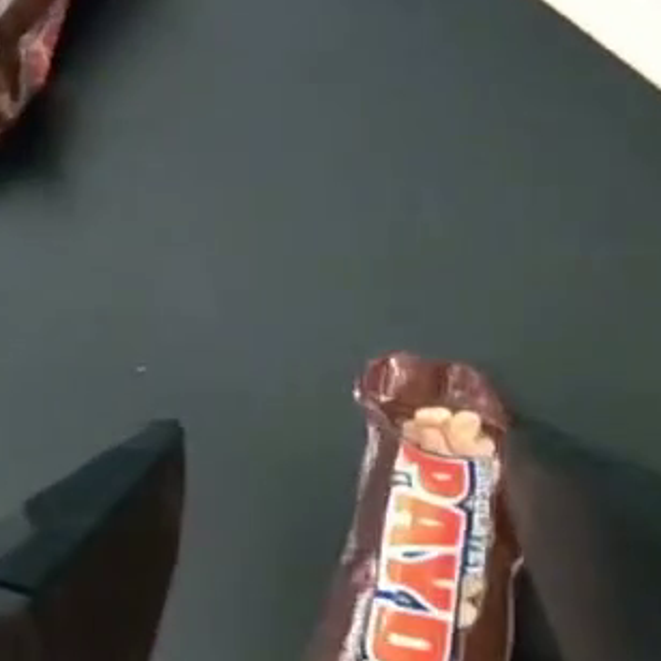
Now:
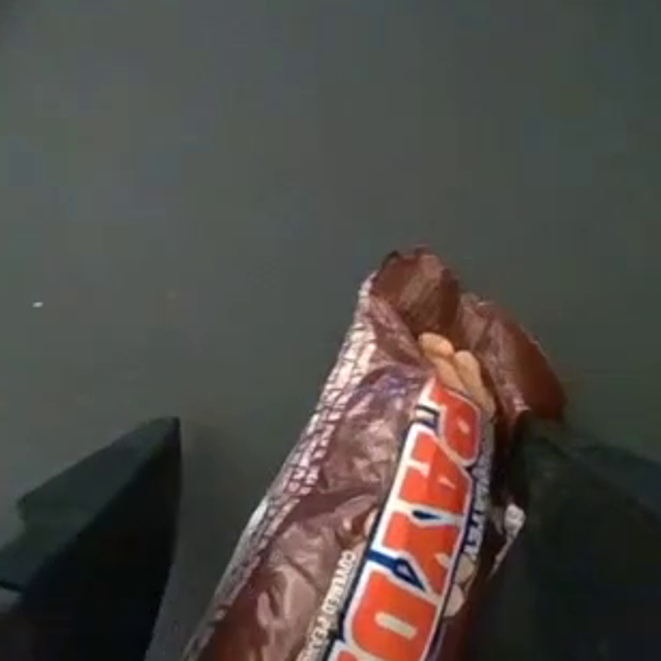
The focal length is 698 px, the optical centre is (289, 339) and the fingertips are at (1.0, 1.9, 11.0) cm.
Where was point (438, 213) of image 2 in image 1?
[449, 291]
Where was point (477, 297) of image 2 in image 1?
[466, 366]
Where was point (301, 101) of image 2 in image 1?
[336, 214]
